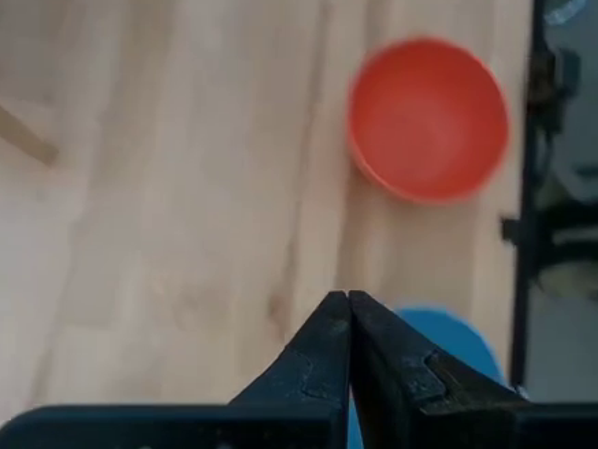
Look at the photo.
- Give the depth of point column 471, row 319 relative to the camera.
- around 0.432 m
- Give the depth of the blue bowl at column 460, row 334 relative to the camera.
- around 0.362 m
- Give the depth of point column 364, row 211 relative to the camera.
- around 0.434 m
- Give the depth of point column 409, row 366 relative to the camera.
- around 0.065 m
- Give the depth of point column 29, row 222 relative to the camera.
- around 0.393 m
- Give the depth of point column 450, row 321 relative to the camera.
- around 0.358 m
